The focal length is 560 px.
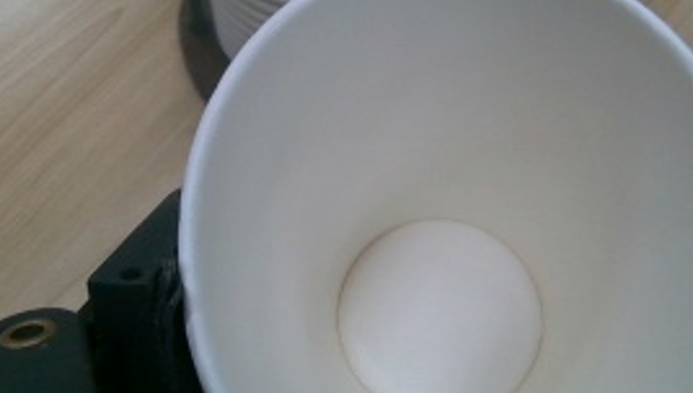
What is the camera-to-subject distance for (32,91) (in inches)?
8.16

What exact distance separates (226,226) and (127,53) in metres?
0.164

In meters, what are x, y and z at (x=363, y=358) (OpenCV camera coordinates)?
(0.004, 0.036, 0.124)

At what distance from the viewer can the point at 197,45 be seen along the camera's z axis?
20.8cm

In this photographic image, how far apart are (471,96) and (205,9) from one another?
135 millimetres

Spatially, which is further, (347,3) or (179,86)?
(179,86)

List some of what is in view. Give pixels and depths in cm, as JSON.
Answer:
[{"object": "cup", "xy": [474, 244], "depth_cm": 13.4}]

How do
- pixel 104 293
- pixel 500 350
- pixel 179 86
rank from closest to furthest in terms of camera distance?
pixel 104 293 → pixel 500 350 → pixel 179 86

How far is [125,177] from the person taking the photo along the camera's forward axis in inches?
7.73

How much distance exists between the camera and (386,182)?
11.6 centimetres

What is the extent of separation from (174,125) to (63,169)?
0.040 meters

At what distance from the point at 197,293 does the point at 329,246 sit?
0.050 m

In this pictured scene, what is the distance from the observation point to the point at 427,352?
4.84 inches

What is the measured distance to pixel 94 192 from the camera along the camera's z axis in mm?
193

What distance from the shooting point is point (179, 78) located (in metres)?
0.214

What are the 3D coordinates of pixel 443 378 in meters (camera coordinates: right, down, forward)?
(0.021, 0.039, 0.118)

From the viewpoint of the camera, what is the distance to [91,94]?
20.9cm

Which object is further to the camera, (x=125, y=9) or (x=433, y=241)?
(x=125, y=9)
